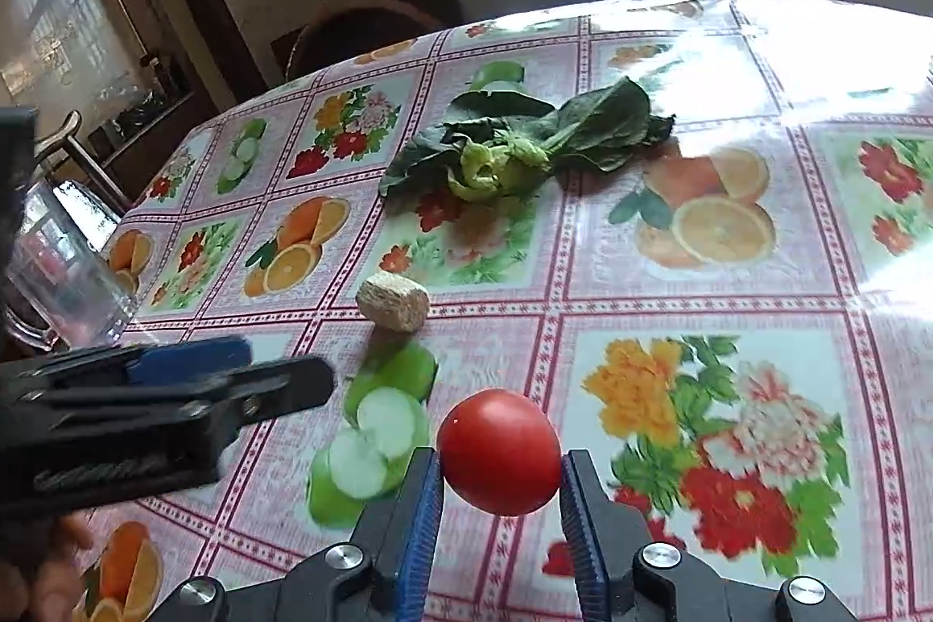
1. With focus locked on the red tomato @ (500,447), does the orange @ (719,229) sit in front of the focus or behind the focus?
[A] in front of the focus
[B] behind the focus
[B] behind the focus
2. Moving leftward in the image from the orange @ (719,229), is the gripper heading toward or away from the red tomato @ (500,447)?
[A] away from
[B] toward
[B] toward
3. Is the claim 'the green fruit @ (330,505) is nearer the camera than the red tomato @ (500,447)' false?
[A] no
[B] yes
[B] yes
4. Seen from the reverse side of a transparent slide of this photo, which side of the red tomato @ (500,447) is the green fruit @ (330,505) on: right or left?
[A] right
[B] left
[A] right
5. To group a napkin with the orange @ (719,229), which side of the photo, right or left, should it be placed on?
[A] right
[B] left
[A] right
